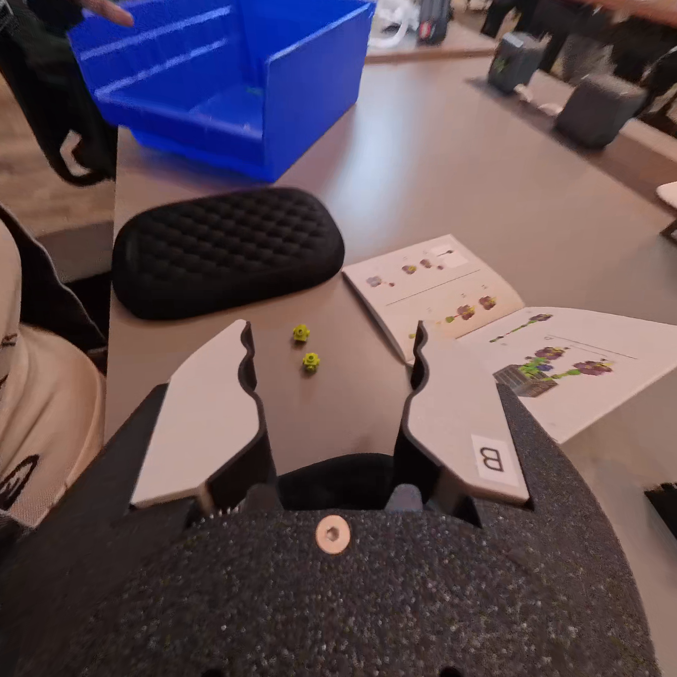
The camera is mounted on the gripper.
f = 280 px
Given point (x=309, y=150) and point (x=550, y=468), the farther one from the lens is point (x=309, y=150).
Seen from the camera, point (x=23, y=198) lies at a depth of 140.9 centimetres.
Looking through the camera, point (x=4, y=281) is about 15.9 centimetres away.
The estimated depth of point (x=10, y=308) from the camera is 15.5 centimetres.
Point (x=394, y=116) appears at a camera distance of 42.1 centimetres.
